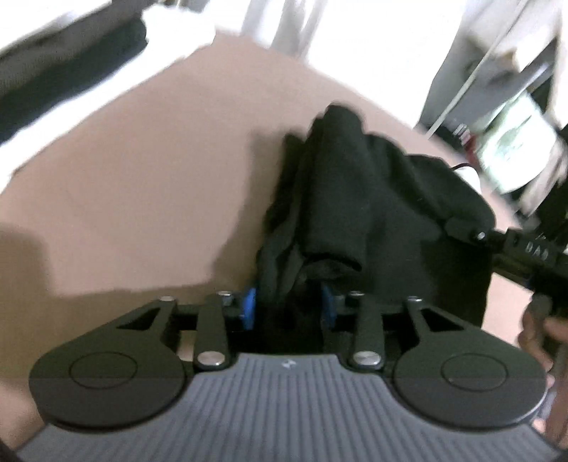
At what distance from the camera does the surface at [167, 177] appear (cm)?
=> 15.7 centimetres
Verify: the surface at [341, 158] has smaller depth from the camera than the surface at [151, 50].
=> yes
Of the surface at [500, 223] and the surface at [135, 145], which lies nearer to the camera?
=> the surface at [135, 145]
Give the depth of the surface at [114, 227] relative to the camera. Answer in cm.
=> 12.2 centimetres
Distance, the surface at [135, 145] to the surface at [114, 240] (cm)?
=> 8.0 centimetres
